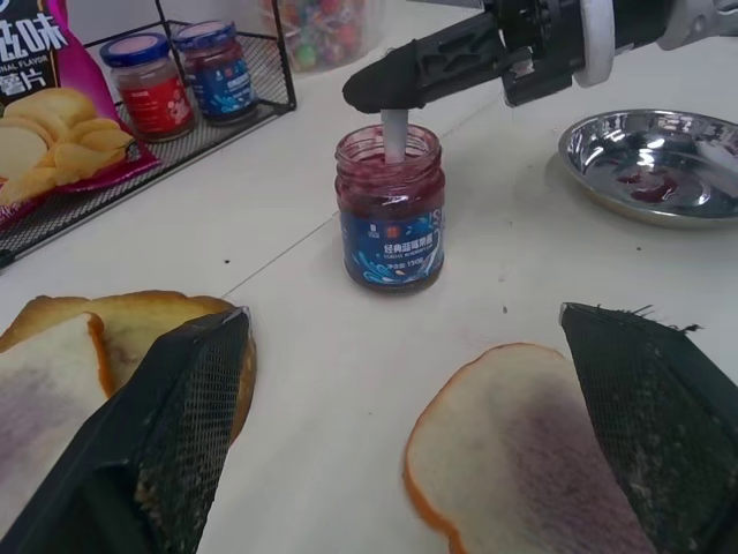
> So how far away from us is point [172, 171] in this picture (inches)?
About 15.5in.
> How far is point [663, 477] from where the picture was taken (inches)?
2.6in from the camera.
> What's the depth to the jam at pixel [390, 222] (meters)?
Close to 0.225m.
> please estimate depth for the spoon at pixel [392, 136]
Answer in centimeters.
I'd estimate 22.9cm.
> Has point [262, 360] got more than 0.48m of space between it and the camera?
no
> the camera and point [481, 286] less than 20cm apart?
no
